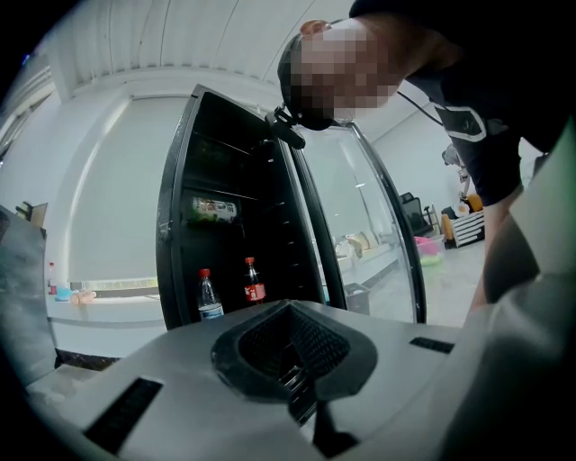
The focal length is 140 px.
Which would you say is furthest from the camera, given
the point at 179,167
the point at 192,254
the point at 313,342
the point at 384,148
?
the point at 384,148

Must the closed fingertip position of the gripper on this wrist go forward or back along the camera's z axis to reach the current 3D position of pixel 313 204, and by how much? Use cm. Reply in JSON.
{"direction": "forward", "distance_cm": 34.4}

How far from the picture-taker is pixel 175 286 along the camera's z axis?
0.151 m

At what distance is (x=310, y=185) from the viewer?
0.466m

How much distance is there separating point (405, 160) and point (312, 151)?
379.9 centimetres

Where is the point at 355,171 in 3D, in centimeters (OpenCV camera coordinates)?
(33.6, -29.0, 59.1)

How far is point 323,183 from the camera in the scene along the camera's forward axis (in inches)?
20.60

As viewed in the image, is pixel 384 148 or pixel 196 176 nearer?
pixel 196 176

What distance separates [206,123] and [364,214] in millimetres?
772

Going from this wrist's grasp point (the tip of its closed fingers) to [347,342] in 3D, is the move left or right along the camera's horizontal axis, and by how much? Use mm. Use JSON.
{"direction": "right", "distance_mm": 22}

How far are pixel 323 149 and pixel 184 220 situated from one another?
65.8cm

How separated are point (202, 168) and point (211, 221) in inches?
10.88

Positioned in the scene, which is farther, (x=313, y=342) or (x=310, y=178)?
(x=310, y=178)

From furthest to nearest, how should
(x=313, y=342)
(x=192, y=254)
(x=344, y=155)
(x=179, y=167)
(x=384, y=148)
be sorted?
1. (x=384, y=148)
2. (x=344, y=155)
3. (x=192, y=254)
4. (x=179, y=167)
5. (x=313, y=342)

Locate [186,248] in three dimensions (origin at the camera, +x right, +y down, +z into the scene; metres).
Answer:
(-0.358, 0.065, 0.419)

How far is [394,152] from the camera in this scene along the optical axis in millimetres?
2805

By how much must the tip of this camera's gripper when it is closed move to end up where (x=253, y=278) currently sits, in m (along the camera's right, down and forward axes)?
(-0.111, 0.094, 0.286)

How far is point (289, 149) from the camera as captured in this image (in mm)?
513

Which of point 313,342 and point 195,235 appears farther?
point 195,235

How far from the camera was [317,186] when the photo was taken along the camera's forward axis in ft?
1.671

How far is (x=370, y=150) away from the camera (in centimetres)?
59.8

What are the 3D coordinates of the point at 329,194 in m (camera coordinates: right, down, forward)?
(0.172, -0.148, 0.521)

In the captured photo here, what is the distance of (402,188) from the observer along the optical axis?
8.977ft

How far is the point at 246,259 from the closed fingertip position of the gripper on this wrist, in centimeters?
34.4

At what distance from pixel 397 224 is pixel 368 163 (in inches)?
13.86

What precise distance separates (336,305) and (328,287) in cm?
6.2

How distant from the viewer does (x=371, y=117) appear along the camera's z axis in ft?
8.637
